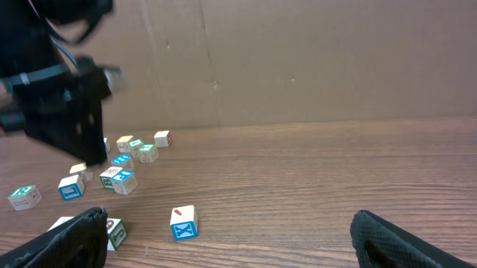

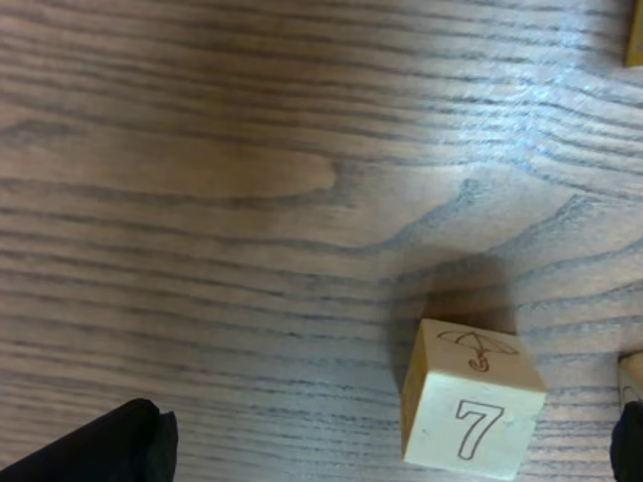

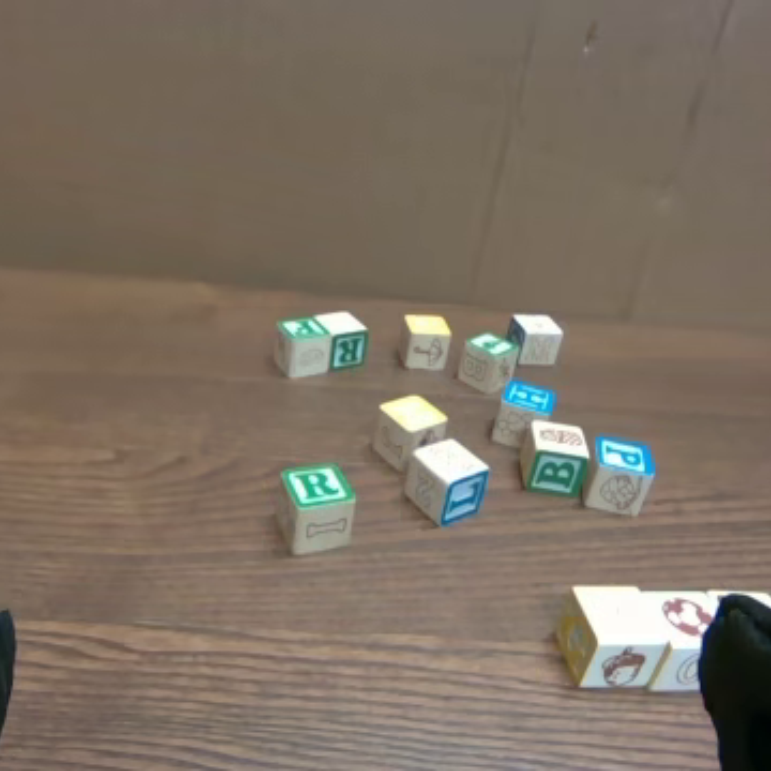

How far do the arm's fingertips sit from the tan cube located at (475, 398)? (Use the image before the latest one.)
3.1 cm
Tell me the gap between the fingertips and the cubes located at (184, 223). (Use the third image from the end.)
24.3 cm
